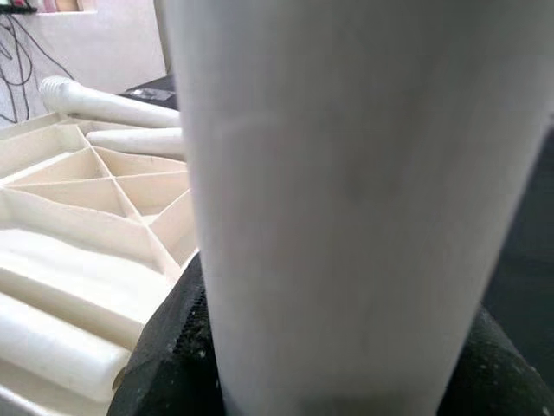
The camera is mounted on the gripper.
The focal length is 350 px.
In camera coordinates, the surface at (409,74) has a depth of 4 centimetres.
In camera coordinates, the surface at (432,39) has a depth of 4 centimetres.
In camera coordinates, the surface at (383,167) has a depth of 5 centimetres.
In camera coordinates, the surface at (215,47) has a depth of 5 centimetres.
In camera coordinates, the surface at (389,214) has a depth of 5 centimetres.
In camera coordinates, the surface at (275,120) has a depth of 5 centimetres.
The picture puts the surface at (388,179) at a depth of 5 centimetres.
